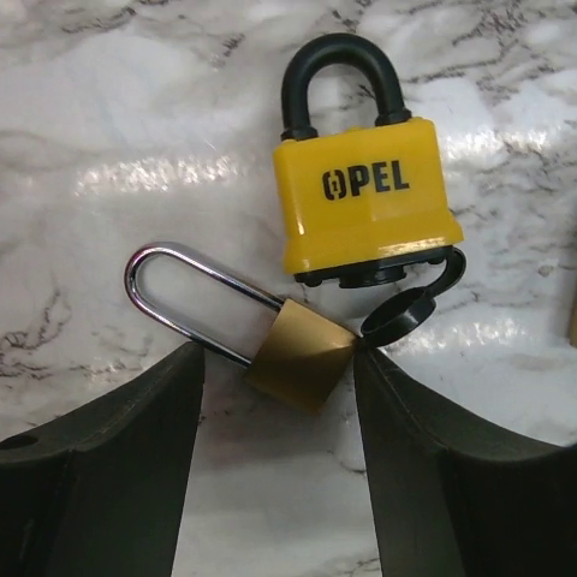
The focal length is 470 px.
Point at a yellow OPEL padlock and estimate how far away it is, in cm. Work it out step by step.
Pixel: (363, 201)
Edges: (352, 35), (376, 284)
Span in pixels = sqrt((376 - 352)^2 + (284 - 35)^2) = 250 px
Real span ≈ 6.8 cm
Depth = focal length * real span / span in pixels = 470 * 6.8 / 250 = 12.8 cm
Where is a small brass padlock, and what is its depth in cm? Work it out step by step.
Pixel: (302, 357)
Edges: (128, 265), (340, 379)
Span in pixels = sqrt((340 - 128)^2 + (379 - 265)^2) = 241 px
Real span ≈ 7.4 cm
Depth = focal length * real span / span in pixels = 470 * 7.4 / 241 = 14.4 cm
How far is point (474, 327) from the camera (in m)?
0.155
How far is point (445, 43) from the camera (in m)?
0.139
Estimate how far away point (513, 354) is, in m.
0.158
